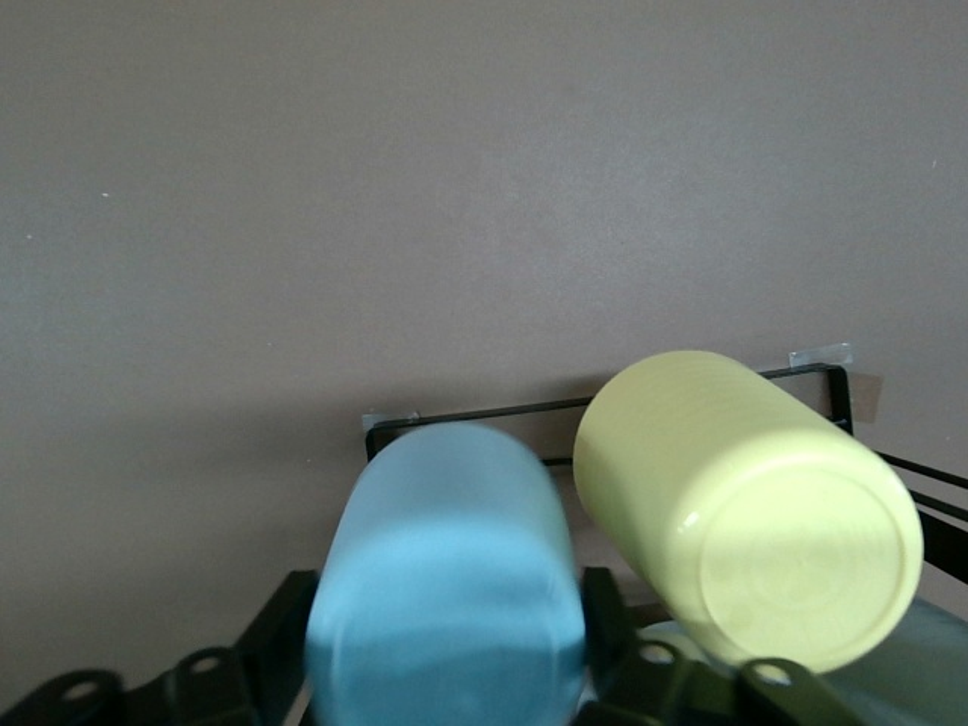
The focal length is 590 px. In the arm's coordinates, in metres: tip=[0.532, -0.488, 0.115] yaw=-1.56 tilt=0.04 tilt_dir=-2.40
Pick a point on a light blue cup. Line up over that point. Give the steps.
Light blue cup: at (445, 583)
Going straight down, the gripper lands at: (451, 591)
Gap right in the picture ~ 0.000 m
Gap up in the picture ~ 0.023 m
Picture right, in the arm's axes = (cos(yaw), sin(yaw)) = (cos(-1.56), sin(-1.56)) = (0.011, -1.000)
Picture up, in the arm's axes = (-sin(yaw), cos(yaw)) = (1.000, 0.011)
Move = gap right * picture right + gap up * picture up = 0.000 * (0.011, -1.000) + 0.023 * (1.000, 0.011) = (0.023, 0.000) m
Target = tip + move = (0.532, -0.488) + (0.023, 0.000) = (0.555, -0.488) m
Length of the move = sqrt(0.023**2 + 0.000**2) = 0.023 m
Lined up before the move (within 0.02 m)? 0.023 >= 0.02, so no
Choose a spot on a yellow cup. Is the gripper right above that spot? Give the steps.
Yellow cup: at (749, 505)
Going straight down, the gripper lands at: (451, 591)
Gap right in the picture ~ 0.067 m
Gap up in the picture ~ 0.034 m
Picture right, in the arm's axes = (cos(yaw), sin(yaw)) = (cos(-1.56), sin(-1.56)) = (0.011, -1.000)
Picture up, in the arm's axes = (-sin(yaw), cos(yaw)) = (1.000, 0.011)
Move = gap right * picture right + gap up * picture up = 0.067 * (0.011, -1.000) + 0.034 * (1.000, 0.011) = (0.035, -0.067) m
Target = tip + move = (0.532, -0.488) + (0.035, -0.067) = (0.567, -0.555) m
Length of the move = sqrt(0.035**2 + (-0.067)**2) = 0.076 m
Lined up (within 0.02 m)? 0.076 >= 0.02, so no
